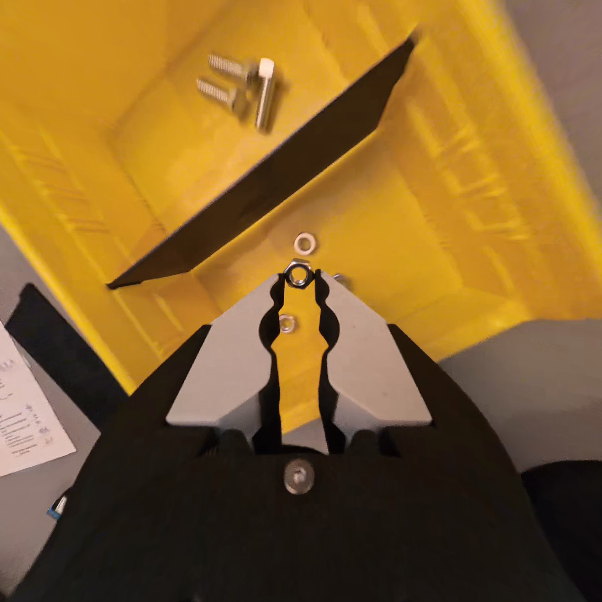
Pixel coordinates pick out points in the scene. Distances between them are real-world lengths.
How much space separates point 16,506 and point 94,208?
48.4 cm

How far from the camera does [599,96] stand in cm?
15.7

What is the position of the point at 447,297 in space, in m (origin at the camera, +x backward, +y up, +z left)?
(-0.189, 0.003, -0.110)

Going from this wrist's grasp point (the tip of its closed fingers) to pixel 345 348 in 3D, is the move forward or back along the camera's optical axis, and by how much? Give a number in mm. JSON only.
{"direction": "back", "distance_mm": 68}

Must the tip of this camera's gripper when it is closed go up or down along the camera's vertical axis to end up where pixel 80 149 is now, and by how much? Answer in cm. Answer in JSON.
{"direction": "up", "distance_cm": 9.7}

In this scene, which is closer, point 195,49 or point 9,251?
point 195,49

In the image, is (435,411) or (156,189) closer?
(435,411)

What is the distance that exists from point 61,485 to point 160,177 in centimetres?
42.5

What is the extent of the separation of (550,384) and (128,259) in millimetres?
330

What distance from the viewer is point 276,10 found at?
0.174m

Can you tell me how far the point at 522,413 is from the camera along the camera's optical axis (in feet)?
0.670

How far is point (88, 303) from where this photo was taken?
140mm

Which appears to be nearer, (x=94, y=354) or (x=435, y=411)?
(x=435, y=411)

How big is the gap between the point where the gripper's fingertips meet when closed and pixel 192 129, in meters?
0.157

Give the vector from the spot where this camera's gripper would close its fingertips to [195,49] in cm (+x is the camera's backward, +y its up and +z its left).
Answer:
(-3.7, 17.2, 7.9)

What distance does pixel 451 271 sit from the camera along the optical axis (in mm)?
188

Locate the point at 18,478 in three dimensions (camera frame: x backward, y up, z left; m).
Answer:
(-0.350, -0.245, 0.390)

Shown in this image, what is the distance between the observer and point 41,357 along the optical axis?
30.1cm

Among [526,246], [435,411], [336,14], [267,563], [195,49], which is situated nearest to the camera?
[267,563]

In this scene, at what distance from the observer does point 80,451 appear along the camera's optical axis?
0.321 m

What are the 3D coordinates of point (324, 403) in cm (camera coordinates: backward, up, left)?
(-7.7, -3.1, -0.7)

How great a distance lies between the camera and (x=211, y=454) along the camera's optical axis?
2.43 inches

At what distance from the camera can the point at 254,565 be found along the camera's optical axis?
0.039m

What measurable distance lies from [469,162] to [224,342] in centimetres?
13.4

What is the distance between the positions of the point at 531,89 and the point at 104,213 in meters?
0.236

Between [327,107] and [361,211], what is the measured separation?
0.086 meters

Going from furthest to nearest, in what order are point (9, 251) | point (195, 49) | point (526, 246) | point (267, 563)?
point (9, 251), point (195, 49), point (526, 246), point (267, 563)
